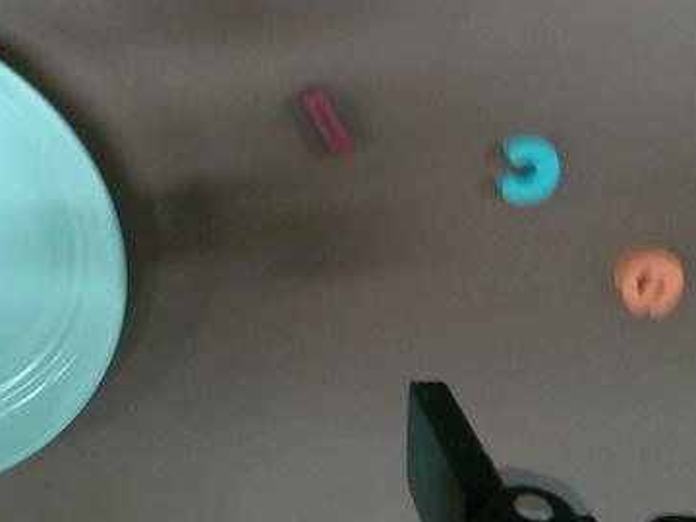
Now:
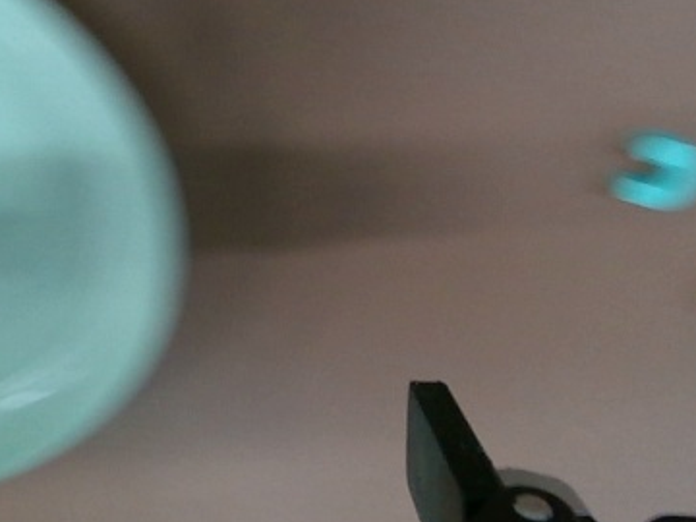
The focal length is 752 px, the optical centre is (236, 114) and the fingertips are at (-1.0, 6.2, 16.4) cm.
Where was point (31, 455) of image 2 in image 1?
[26, 449]
